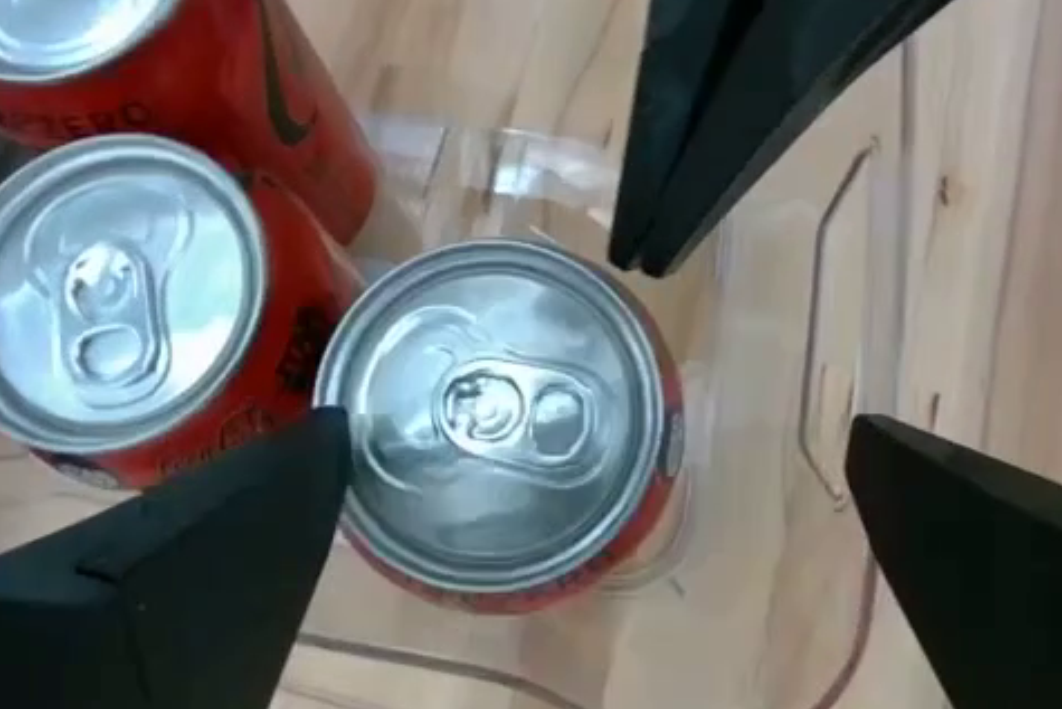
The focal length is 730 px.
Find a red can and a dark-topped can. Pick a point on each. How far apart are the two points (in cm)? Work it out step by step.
Red can: pixel (110, 25), depth ≈ 12.8 cm
Dark-topped can: pixel (497, 374), depth ≈ 11.1 cm
Difference in the image plane ≈ 9.3 cm
Depth difference = 12.8 - 11.1 = 1.7 cm
Straight-line distance = √(difference in the image plane² + depth difference²) = √(9.3² + 1.7²) = 9.5 cm
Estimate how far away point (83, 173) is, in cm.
12.0
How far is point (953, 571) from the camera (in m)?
0.08
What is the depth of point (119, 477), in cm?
12.1
